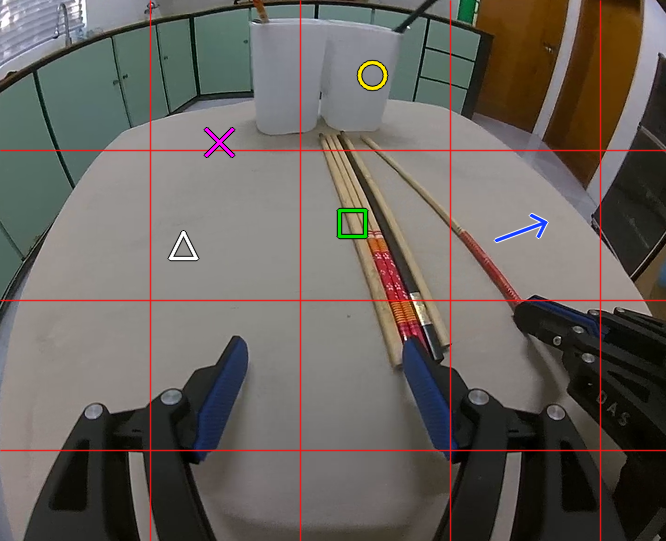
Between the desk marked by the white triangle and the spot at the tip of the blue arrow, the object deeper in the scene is the spot at the tip of the blue arrow.
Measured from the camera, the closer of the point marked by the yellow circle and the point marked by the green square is the point marked by the green square.
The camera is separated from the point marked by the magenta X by 261 mm.
